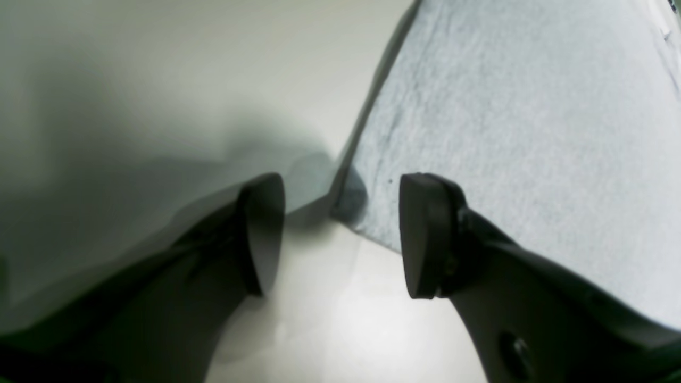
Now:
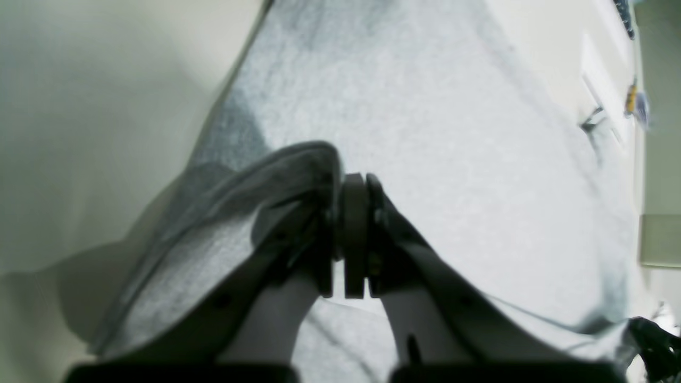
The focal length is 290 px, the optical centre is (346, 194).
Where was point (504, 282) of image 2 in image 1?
[651, 131]
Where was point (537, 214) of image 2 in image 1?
[671, 89]
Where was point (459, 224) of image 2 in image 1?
[617, 59]
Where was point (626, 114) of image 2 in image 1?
out of view
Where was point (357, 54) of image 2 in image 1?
out of view
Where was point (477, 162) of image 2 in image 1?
[625, 16]
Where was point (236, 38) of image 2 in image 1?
out of view
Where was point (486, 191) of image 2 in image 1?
[632, 43]
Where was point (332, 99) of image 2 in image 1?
out of view
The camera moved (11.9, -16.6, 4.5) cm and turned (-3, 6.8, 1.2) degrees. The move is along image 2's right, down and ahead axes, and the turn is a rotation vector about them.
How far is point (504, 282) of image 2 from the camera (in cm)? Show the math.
Match in image 1: (651, 131)
Lens distortion: too large to triangulate
Estimated depth: about 26.7 cm
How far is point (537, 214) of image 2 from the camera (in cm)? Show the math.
Match in image 1: (671, 89)
Lens distortion: too large to triangulate
Estimated depth: about 30.6 cm
